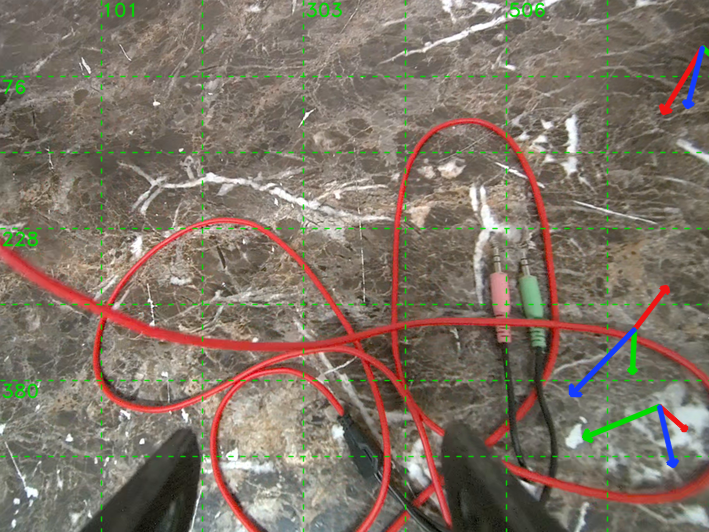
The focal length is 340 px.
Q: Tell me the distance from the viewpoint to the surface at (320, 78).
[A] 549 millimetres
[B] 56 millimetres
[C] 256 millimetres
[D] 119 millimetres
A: C
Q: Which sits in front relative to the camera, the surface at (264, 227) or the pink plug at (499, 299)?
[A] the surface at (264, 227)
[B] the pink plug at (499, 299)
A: B
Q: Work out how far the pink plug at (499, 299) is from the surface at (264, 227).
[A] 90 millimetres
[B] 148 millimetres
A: B
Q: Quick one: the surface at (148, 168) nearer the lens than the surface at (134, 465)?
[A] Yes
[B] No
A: B
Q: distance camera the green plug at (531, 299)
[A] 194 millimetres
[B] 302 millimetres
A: A
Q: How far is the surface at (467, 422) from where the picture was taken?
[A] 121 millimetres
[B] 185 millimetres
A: B
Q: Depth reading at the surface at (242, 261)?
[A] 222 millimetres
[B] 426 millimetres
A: A
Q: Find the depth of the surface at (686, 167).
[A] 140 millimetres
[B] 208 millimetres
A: B
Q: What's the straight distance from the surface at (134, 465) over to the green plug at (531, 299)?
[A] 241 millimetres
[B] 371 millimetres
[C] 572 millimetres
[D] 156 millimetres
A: A
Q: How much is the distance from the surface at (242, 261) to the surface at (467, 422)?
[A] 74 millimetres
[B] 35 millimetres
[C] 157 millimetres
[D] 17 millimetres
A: C
